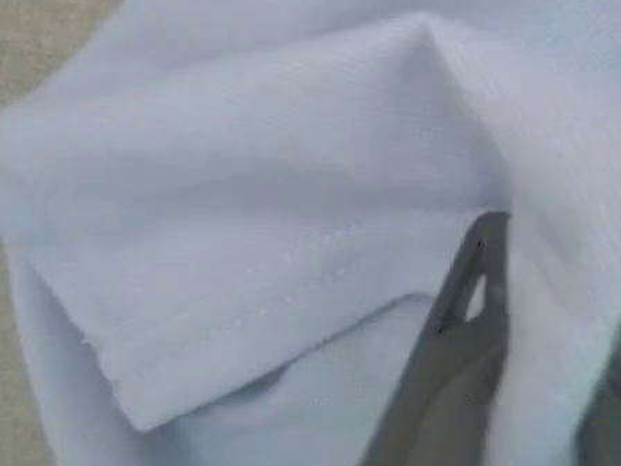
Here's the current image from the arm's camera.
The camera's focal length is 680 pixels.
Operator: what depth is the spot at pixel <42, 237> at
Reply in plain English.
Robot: Relative to the camera, the spot at pixel <42, 237> sits at a depth of 0.158 metres.
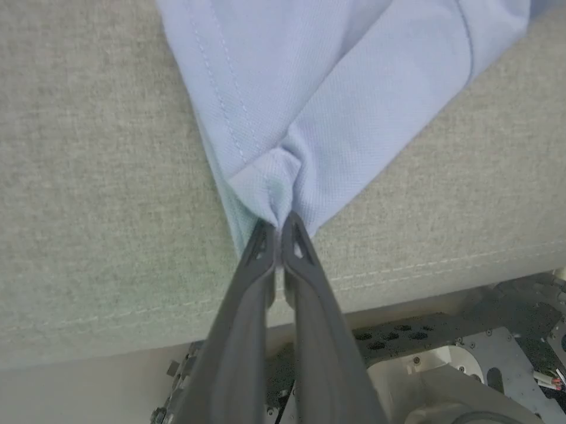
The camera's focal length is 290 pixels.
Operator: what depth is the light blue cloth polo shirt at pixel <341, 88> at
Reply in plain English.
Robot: Relative to the camera, the light blue cloth polo shirt at pixel <341, 88> sits at a depth of 0.114 metres.
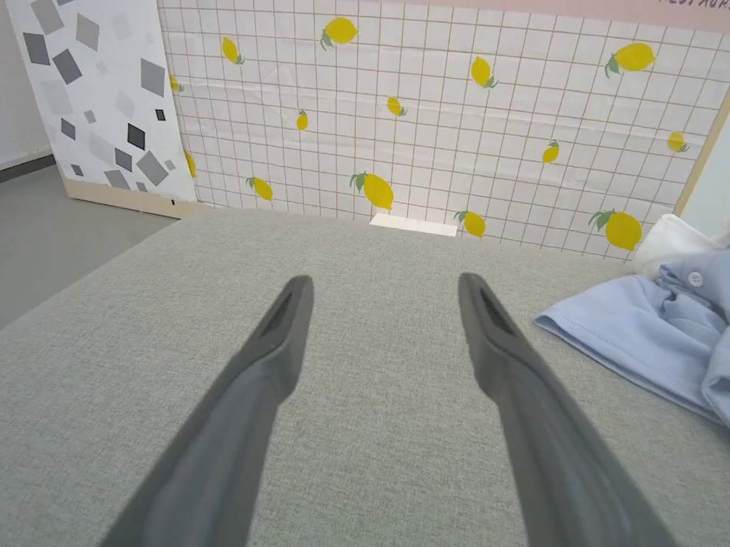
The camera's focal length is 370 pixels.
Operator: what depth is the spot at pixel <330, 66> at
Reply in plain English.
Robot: Relative to the camera, the spot at pixel <330, 66> sits at a depth of 0.816 metres.
